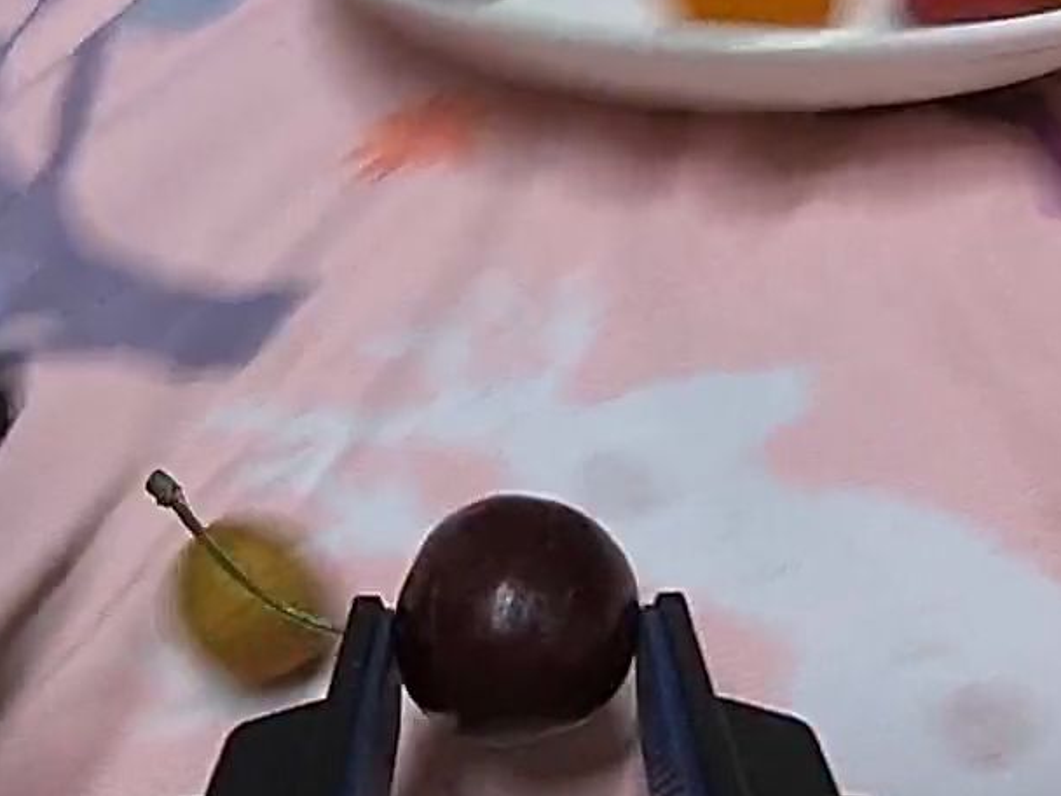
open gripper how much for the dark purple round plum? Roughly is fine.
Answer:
Roughly 28 millimetres.
